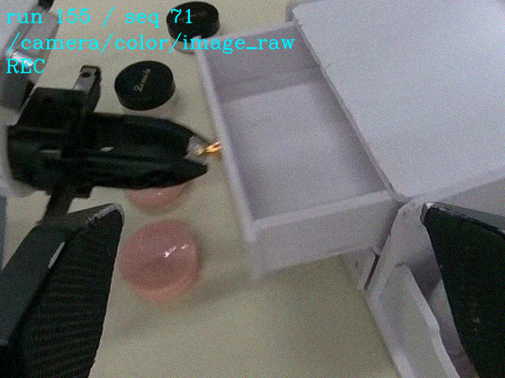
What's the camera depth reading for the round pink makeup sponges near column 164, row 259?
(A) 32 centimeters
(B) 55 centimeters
A
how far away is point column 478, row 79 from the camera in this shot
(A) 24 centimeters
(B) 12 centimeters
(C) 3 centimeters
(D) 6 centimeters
A
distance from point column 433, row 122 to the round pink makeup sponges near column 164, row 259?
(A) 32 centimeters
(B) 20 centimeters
B
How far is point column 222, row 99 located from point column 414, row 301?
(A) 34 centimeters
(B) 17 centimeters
B
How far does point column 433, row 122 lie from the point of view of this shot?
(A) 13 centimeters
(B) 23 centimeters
B
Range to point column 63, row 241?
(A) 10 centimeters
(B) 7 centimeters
B
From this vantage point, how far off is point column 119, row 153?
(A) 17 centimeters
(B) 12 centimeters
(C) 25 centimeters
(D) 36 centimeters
C
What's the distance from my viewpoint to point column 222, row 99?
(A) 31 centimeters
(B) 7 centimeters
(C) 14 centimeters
A
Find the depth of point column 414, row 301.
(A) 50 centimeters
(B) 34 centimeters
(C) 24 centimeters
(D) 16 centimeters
C
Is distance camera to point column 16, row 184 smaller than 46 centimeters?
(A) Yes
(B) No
A
